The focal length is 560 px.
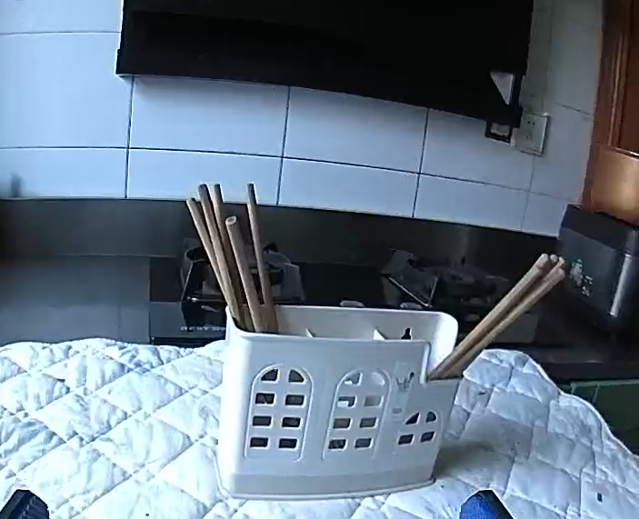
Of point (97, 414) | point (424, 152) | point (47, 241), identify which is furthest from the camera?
point (424, 152)

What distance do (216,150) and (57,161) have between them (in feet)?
1.10

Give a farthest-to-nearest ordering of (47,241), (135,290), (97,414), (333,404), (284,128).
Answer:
(284,128), (47,241), (135,290), (97,414), (333,404)

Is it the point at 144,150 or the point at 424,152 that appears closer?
the point at 144,150

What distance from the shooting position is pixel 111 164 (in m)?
1.10

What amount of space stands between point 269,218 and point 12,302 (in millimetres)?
570

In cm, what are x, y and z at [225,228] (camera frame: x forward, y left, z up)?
(39.8, 6.6, 2.3)

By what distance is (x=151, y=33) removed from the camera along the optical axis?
99.6 cm

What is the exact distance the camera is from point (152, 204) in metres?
1.12

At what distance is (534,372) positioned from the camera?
2.424 feet

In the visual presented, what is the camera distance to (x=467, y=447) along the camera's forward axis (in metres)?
0.53

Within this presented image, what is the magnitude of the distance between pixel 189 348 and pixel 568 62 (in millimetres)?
1230

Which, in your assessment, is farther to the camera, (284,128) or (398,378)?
(284,128)

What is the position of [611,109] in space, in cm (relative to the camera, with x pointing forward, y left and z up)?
(132.5, -78.2, 42.2)

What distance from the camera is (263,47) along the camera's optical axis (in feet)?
3.49

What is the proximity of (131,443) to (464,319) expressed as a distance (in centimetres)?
70.1

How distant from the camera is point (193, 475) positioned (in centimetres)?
42.7

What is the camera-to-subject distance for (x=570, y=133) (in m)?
1.38

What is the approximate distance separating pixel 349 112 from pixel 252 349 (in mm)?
923

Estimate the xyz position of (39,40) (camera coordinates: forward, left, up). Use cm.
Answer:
(98.5, 54.9, 47.0)

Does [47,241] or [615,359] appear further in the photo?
[47,241]

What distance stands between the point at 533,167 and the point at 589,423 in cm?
90.6

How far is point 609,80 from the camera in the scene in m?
1.32
